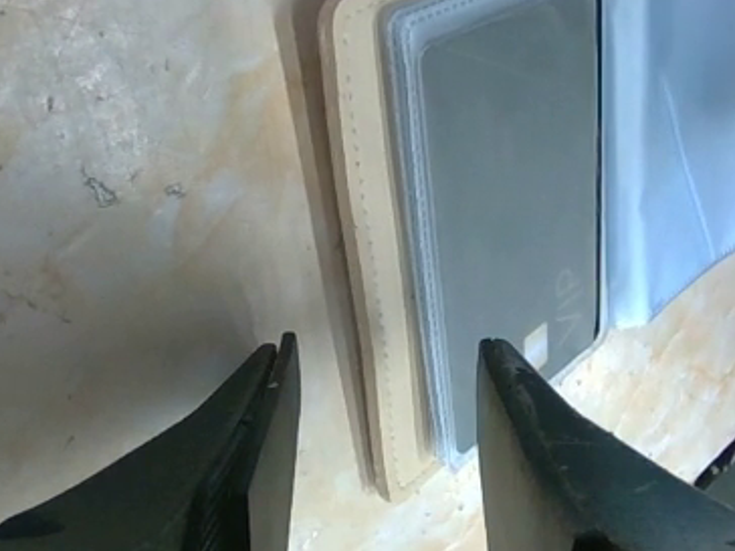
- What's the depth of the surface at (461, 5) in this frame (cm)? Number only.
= 14.7
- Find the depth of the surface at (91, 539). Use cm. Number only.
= 6.9
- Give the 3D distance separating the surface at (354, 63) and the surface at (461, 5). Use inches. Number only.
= 1.0
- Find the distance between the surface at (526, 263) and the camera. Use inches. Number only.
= 7.1
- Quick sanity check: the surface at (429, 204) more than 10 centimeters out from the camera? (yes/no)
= Yes.
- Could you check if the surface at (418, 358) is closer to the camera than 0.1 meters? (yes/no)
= No.
